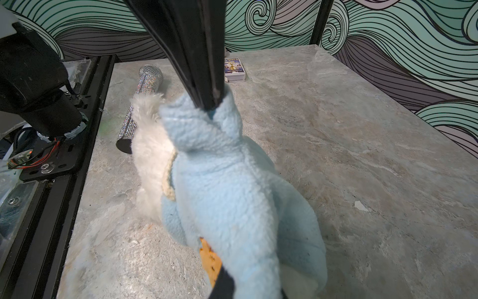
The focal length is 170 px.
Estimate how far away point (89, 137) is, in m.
0.313
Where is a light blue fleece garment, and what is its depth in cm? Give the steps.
Pixel: (236, 206)
Opposite edges: (161, 106), (279, 276)
Size in pixels = √((279 - 161)² + (276 - 106)²) = 207 px
Physical size ≈ 7.3 cm
Depth = focal length × physical size / size in pixels = 170 × 7.3 / 207 = 6.0 cm
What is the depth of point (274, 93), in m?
0.445
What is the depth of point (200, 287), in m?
0.192
